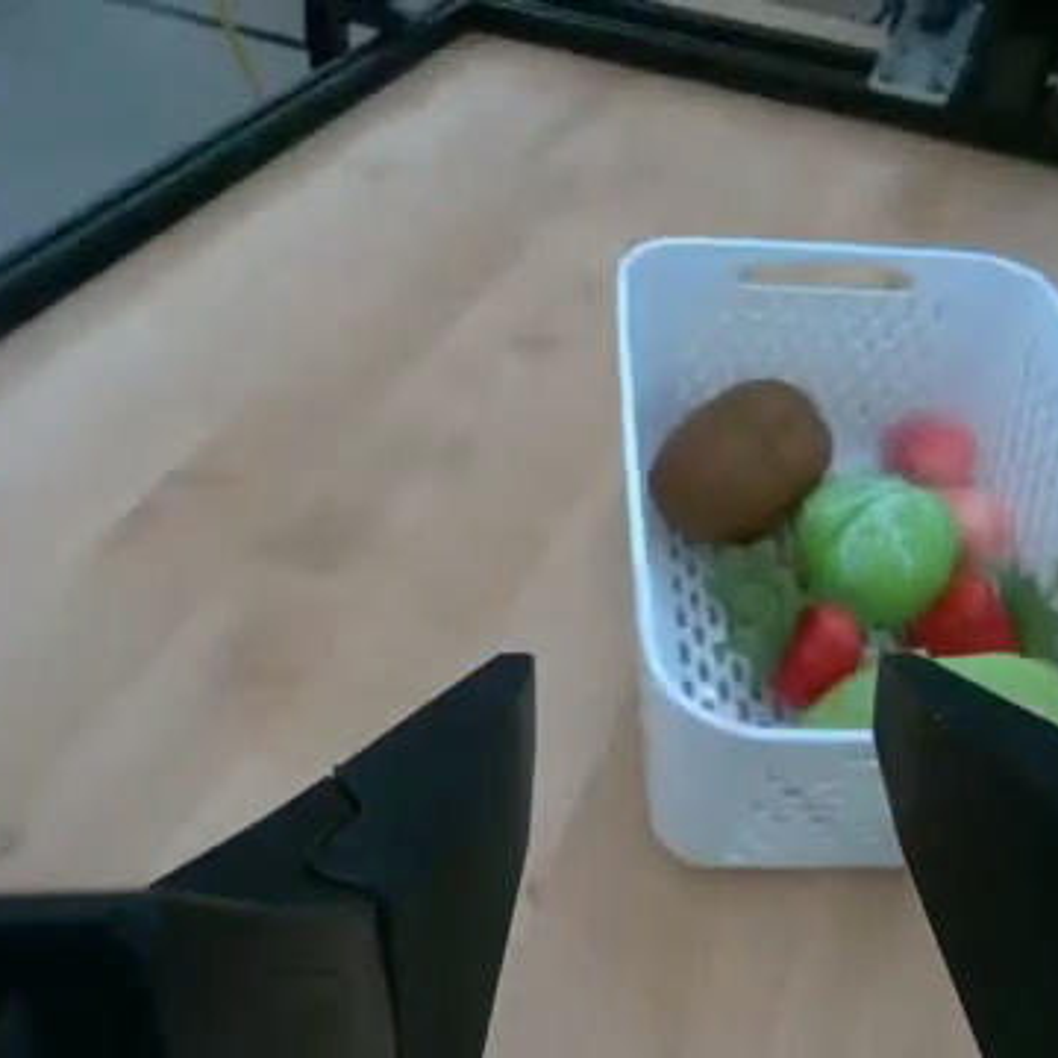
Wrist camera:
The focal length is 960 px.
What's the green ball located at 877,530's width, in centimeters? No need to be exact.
5
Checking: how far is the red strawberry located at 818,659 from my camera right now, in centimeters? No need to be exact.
28
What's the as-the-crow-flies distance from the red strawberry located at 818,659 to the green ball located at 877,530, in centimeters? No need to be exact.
5
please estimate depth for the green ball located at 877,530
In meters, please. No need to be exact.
0.29
